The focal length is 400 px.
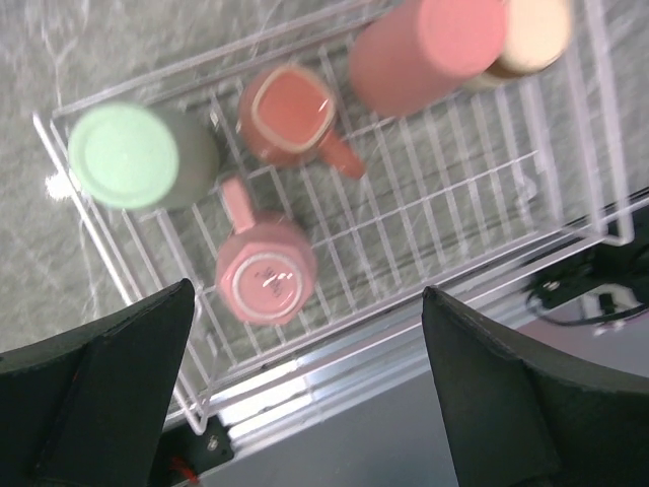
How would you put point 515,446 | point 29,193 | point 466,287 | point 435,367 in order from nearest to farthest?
point 515,446 < point 435,367 < point 29,193 < point 466,287

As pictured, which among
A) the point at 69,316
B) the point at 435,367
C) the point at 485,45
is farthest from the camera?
the point at 69,316

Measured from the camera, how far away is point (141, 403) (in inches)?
4.25

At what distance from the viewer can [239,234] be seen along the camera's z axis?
286mm

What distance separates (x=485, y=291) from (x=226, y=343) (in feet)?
1.006

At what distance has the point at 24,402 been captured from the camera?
0.066 meters

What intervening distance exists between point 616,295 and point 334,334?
36.5 centimetres

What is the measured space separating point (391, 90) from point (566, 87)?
272 millimetres

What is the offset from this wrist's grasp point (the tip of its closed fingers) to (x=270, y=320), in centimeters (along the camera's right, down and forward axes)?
(-3.1, 3.4, 12.6)

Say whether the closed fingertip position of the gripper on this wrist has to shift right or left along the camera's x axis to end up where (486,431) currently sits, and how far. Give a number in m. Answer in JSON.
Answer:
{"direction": "right", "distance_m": 0.044}

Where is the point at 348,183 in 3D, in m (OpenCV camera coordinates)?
(0.027, -0.067, 0.426)

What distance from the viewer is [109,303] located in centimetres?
40.8

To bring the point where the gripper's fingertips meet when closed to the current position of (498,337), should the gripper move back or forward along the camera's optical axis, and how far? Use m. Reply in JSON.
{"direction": "back", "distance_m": 0.054}

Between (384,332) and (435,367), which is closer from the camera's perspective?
(435,367)

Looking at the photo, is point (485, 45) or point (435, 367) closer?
point (435, 367)

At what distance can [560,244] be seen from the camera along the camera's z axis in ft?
1.576

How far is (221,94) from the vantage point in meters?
0.388

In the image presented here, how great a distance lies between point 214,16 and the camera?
14.67 inches

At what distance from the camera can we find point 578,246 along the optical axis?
0.445 m

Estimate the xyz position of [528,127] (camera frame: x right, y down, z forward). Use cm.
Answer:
(23.5, -13.6, 45.0)

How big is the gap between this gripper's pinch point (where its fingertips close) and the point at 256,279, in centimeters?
12.6

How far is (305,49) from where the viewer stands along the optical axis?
39.3 centimetres

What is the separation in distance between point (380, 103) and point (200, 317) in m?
0.280

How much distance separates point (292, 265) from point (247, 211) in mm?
61

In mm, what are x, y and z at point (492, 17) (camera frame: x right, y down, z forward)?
(105, -141, 243)

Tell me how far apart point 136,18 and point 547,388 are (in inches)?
16.96

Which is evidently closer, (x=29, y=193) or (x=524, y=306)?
(x=29, y=193)
